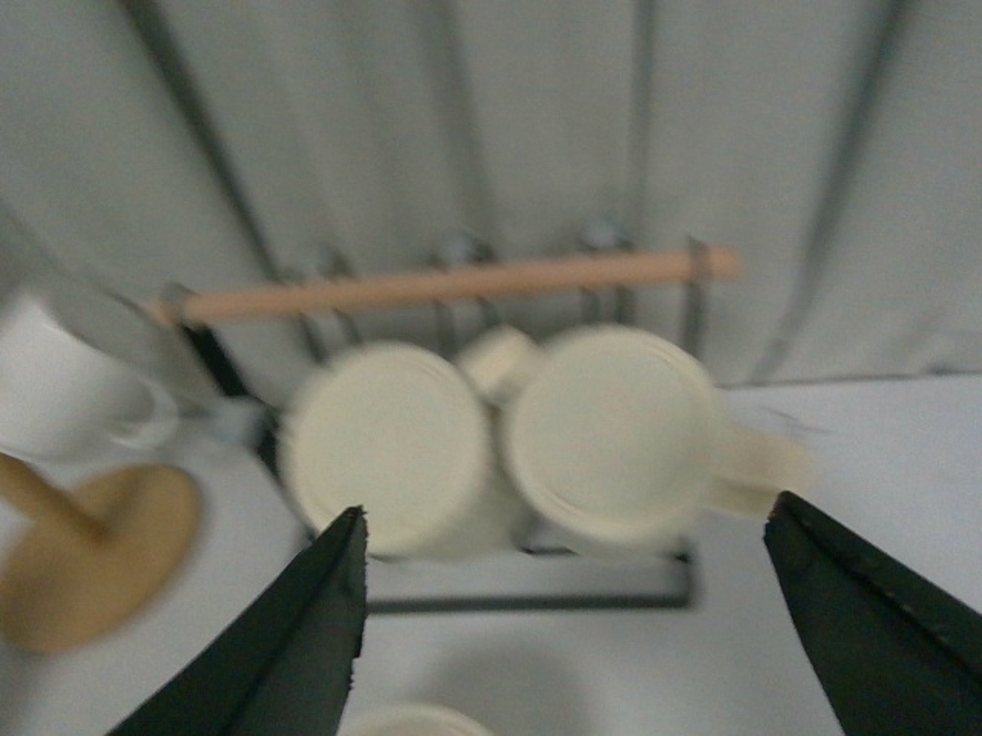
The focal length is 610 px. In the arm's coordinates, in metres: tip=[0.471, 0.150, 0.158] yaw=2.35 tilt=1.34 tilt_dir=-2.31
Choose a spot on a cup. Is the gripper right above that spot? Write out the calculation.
Cup: pixel (69, 397)
Going straight down, the gripper lands: below the image
Error right in the image ≈ -0.223 m
Error up in the image ≈ 0.137 m
Image right, in the arm's axes = (cos(yaw), sin(yaw)) = (cos(2.35), sin(2.35)) = (-0.703, 0.711)
Image up, in the arm's axes = (-sin(yaw), cos(yaw)) = (-0.711, -0.703)
Move = error right × image right + error up × image up = -0.223 × (-0.703, 0.711) + 0.137 × (-0.711, -0.703) = (0.059, -0.255) m
Goal = tip + move = (0.471, 0.150) + (0.059, -0.255) = (0.530, -0.105) m
Distance to move = √(0.059² + (-0.255)²) = 0.262 m
Lined up (within 0.02 m)? 0.262 ≥ 0.02, so no
